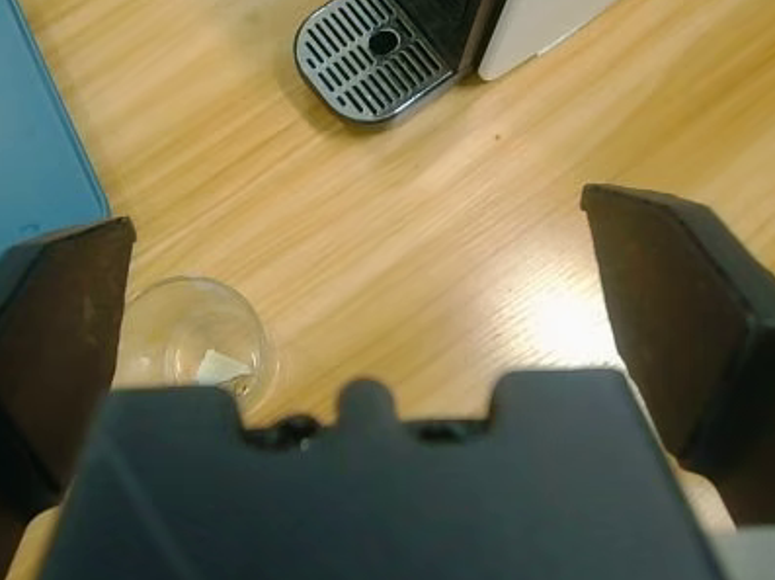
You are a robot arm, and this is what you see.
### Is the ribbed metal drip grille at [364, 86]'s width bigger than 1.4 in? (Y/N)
Y.

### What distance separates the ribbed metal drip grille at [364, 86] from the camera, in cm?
35 cm.

